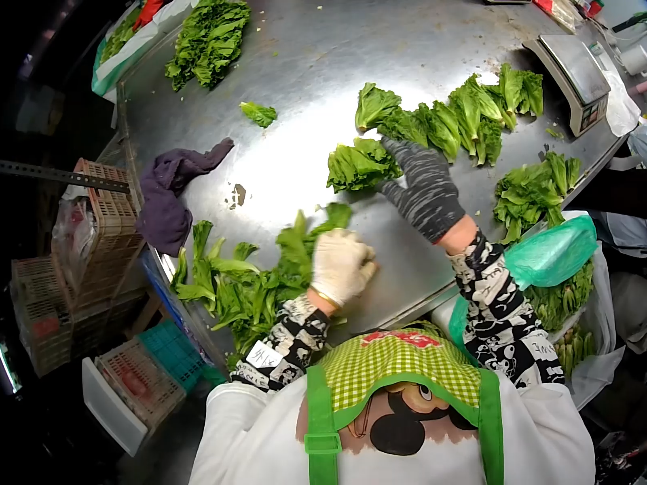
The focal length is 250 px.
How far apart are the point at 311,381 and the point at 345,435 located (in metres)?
0.088

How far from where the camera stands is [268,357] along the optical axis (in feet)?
1.131

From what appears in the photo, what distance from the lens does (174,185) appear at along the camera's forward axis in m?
0.456

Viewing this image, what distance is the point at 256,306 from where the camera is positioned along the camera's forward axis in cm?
45.0

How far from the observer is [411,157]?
278mm

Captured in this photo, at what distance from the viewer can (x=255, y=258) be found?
48.7 cm

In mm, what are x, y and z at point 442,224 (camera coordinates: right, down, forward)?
(142, -23, 271)

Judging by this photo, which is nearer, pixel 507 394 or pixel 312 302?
pixel 507 394

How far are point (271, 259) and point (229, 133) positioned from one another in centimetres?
28.7

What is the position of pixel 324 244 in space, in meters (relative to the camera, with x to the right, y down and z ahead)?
(0.002, 0.004, 0.407)

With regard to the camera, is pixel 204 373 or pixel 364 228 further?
pixel 204 373

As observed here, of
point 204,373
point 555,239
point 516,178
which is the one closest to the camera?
point 555,239

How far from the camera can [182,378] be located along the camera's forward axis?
3.421ft

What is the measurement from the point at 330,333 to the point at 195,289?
11.77 inches

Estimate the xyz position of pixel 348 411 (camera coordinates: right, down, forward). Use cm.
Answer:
(1.9, 16.0, 19.4)

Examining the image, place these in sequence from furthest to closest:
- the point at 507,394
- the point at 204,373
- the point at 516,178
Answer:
the point at 204,373 > the point at 516,178 > the point at 507,394

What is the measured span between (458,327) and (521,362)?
6.13 inches

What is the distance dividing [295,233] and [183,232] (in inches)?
10.17

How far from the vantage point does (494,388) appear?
0.576 ft

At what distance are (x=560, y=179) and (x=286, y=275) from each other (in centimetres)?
66.9

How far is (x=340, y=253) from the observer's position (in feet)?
1.282

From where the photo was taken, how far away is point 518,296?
256 mm
